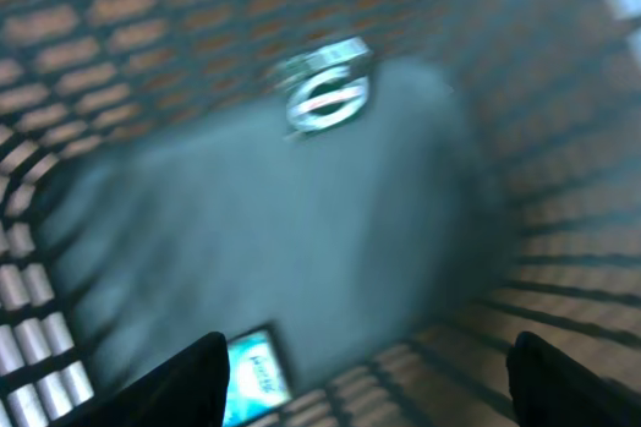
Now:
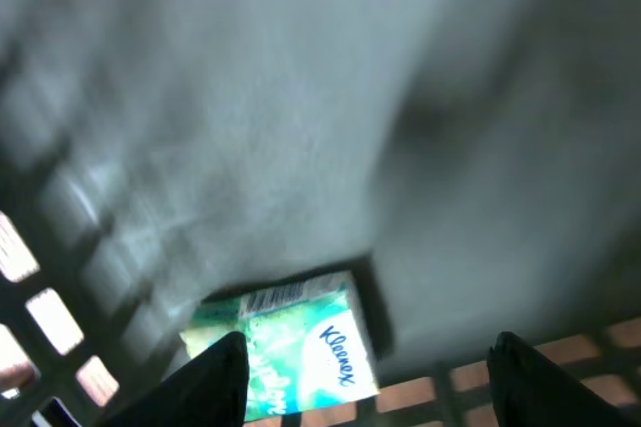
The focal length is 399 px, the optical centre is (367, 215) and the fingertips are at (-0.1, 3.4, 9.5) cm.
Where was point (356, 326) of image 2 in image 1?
[273, 360]
